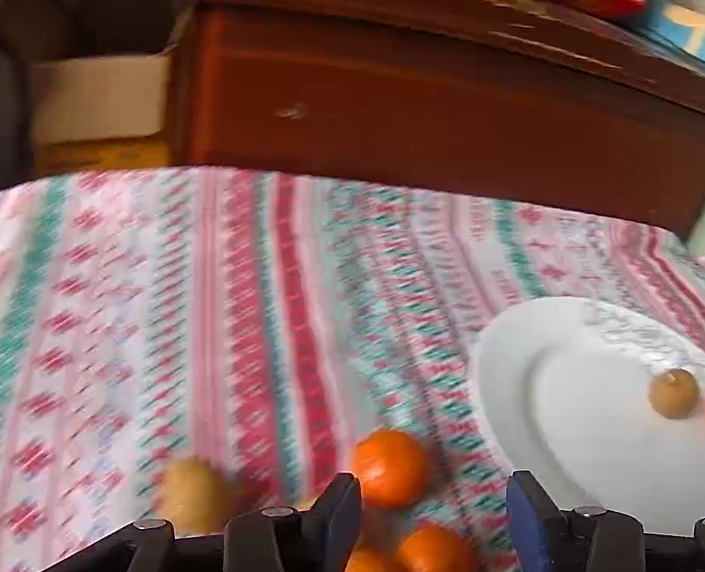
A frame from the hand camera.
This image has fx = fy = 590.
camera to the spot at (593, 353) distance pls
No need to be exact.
0.33 meters.
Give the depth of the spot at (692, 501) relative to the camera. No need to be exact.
0.24 meters.
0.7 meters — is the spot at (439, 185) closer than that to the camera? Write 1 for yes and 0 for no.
1
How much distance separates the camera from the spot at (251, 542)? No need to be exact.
0.09 meters.
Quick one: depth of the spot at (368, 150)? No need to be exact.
0.39 meters.
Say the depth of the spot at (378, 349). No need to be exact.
0.30 meters.
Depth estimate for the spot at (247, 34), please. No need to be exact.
0.33 meters.
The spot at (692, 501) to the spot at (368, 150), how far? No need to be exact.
0.29 meters.
